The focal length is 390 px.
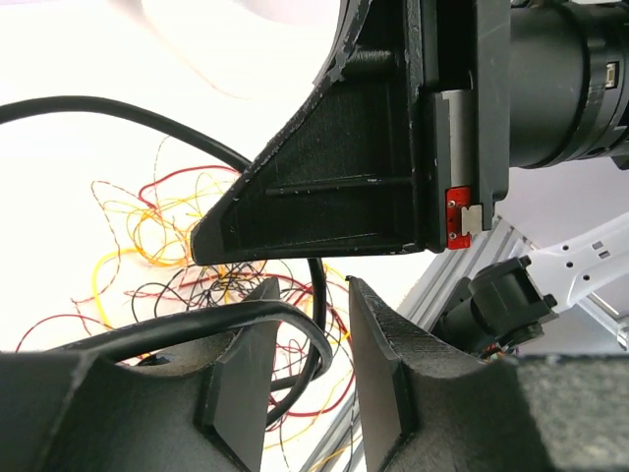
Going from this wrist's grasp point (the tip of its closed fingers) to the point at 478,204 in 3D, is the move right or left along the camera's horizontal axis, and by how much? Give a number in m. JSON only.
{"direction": "right", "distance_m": 0.055}

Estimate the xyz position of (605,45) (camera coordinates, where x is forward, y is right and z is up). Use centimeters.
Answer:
(11.3, 9.3, 6.2)

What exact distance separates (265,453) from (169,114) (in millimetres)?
474

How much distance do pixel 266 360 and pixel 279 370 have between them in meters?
0.308

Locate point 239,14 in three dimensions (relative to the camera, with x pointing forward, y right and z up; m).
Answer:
(0.513, -0.081, 0.315)

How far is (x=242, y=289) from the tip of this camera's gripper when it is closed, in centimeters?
30.9

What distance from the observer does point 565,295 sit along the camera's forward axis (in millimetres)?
382

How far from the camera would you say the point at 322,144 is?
0.124 meters

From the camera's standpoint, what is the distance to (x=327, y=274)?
51.1 cm

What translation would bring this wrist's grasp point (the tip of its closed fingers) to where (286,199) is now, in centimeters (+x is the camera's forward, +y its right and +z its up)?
(-2.0, -0.3, 3.4)

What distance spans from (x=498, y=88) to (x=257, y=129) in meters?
0.558

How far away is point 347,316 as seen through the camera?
1.592ft

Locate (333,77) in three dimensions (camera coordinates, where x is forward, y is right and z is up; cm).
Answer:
(11.7, 1.0, 5.2)

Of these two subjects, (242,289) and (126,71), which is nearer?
(242,289)

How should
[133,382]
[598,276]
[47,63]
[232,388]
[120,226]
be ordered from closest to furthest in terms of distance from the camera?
[133,382]
[232,388]
[598,276]
[120,226]
[47,63]

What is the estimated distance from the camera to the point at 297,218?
0.429ft

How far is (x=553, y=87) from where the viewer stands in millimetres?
115

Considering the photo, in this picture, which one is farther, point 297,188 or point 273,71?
point 273,71

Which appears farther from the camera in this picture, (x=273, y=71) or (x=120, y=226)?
(x=273, y=71)

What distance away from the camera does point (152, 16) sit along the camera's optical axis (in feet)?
2.177

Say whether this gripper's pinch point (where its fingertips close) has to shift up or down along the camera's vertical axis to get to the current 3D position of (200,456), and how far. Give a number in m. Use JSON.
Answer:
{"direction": "down", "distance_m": 0.018}

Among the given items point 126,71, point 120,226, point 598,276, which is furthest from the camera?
point 126,71

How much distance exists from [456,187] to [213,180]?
0.453m

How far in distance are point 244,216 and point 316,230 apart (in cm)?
2.5

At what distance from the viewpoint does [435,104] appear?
0.109 metres

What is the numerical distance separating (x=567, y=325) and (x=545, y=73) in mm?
671

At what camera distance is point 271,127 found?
25.37 inches
